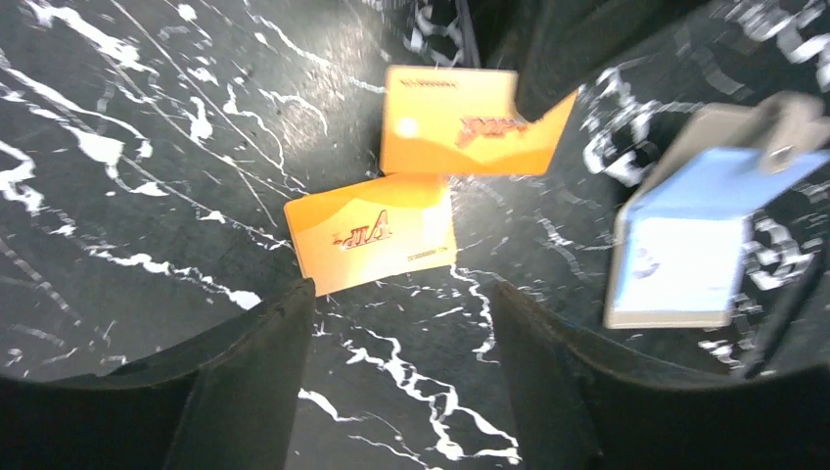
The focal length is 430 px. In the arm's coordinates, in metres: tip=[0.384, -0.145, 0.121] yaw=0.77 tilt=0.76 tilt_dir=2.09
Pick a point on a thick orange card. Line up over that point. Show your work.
Thick orange card: pixel (370, 227)
Where the gripper would land: (365, 247)
Error right in the picture ≈ 0.003 m
Error up in the picture ≈ 0.011 m
Picture right, in the arm's axes = (cos(yaw), sin(yaw)) = (cos(0.77), sin(0.77)) = (0.718, 0.696)
Picture up, in the arm's axes = (-sin(yaw), cos(yaw)) = (-0.696, 0.718)
Move = error right × picture right + error up × picture up = 0.003 × (0.718, 0.696) + 0.011 × (-0.696, 0.718) = (-0.006, 0.010) m
Goal = tip + move = (0.384, -0.145) + (-0.006, 0.010) = (0.378, -0.135) m
Distance to move = √((-0.006)² + 0.010²) = 0.012 m
Lined up before moving (within 0.02 m)? 0.012 < 0.02, so yes
